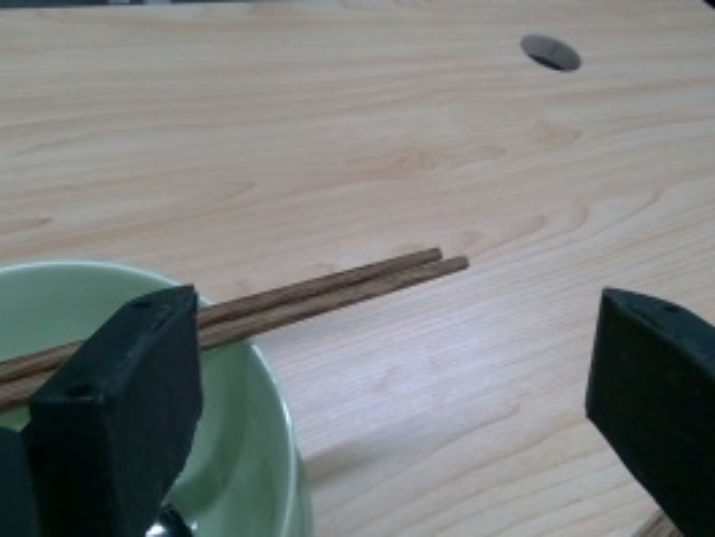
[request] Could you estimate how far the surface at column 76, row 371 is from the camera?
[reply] About 70 millimetres
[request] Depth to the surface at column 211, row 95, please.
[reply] About 340 millimetres
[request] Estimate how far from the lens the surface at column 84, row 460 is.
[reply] About 65 millimetres
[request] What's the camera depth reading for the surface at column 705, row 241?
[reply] About 356 millimetres
